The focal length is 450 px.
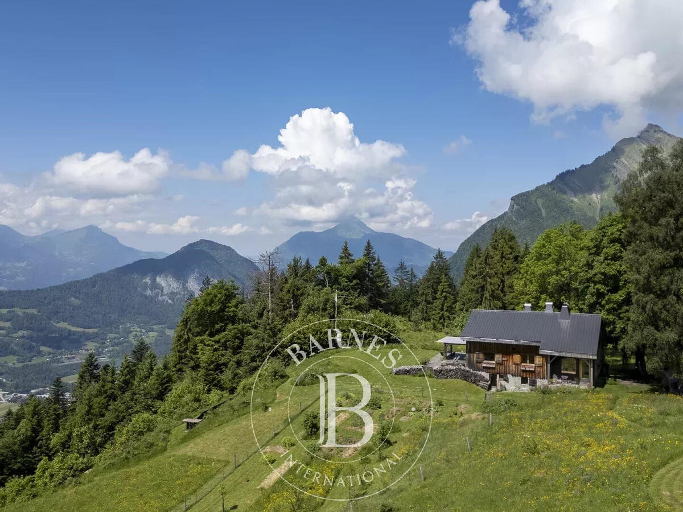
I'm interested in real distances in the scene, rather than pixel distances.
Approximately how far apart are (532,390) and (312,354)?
24438 millimetres

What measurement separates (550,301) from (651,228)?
14.5 meters

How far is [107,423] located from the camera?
6291 centimetres

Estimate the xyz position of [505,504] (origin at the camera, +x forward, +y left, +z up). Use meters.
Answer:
(17.89, -6.55, -9.91)

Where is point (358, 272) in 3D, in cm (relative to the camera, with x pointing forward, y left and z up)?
(7838, -303, -293)

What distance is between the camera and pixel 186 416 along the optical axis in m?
45.0

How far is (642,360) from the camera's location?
43844 millimetres

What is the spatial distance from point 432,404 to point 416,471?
916 centimetres

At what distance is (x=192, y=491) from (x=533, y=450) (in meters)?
20.2

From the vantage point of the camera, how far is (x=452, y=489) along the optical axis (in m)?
20.0

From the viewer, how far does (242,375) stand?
59.0m

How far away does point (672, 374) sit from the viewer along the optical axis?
112ft

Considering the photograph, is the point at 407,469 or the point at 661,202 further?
the point at 661,202

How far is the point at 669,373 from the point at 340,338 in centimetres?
3425

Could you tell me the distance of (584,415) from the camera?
2631 cm

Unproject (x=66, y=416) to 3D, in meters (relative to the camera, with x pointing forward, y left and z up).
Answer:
(75.38, 46.15, -27.02)

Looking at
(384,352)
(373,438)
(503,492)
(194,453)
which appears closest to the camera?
(503,492)

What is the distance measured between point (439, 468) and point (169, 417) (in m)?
36.0

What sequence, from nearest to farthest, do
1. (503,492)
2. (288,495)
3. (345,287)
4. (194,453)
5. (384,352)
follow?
(503,492)
(288,495)
(194,453)
(384,352)
(345,287)

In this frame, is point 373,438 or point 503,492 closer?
point 503,492

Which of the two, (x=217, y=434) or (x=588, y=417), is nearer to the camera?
(x=588, y=417)

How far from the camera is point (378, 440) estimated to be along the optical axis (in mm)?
27141

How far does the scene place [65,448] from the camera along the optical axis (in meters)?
63.9
